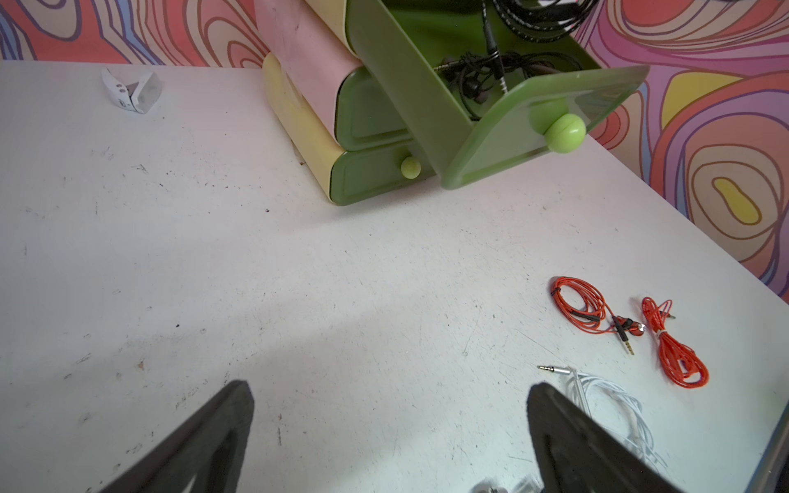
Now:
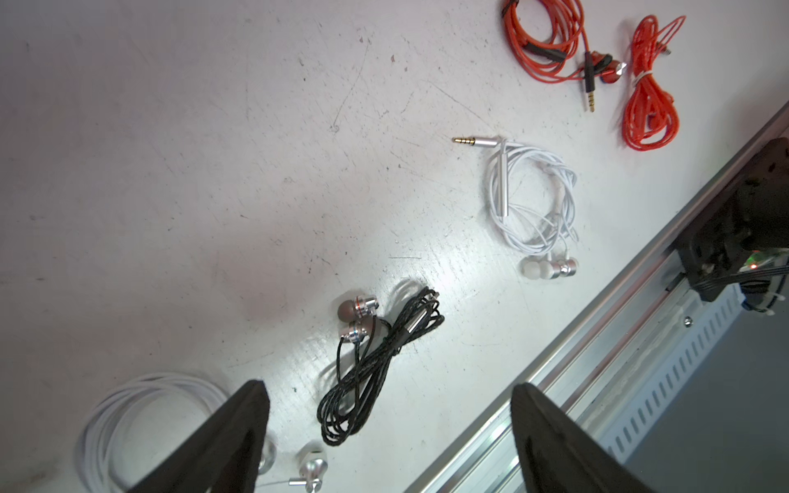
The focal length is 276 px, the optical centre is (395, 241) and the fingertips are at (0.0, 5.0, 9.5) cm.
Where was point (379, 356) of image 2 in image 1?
out of view
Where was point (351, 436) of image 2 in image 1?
out of view
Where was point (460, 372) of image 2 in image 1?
out of view
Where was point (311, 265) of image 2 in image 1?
[453, 452]
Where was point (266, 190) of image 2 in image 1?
[427, 389]
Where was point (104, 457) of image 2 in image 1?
out of view
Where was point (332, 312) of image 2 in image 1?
out of view
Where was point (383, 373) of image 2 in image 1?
out of view
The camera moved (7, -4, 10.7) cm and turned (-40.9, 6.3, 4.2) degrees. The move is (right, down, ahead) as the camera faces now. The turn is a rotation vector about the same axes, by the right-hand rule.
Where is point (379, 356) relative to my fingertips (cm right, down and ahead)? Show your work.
In image 1: out of view, so can't triangulate
Depth by eye: about 15.9 cm
Right of the camera: about -0.9 cm
Down from the camera: about 6.2 cm
From the fingertips = (right, down, depth) - fingertips = (-0.9, 6.2, 15.9) - (0.0, 5.0, 9.5) = (-0.9, 1.2, 6.4) cm
Between the fingers? no
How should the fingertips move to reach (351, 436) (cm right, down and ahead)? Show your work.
In image 1: out of view, so can't triangulate
Depth by eye: about 16.5 cm
Right of the camera: about -2.6 cm
Down from the camera: about 10.9 cm
From the fingertips = (right, down, depth) - fingertips = (-2.6, 10.9, 16.5) - (0.0, 5.0, 9.5) = (-2.6, 5.9, 7.0) cm
Between the fingers? no
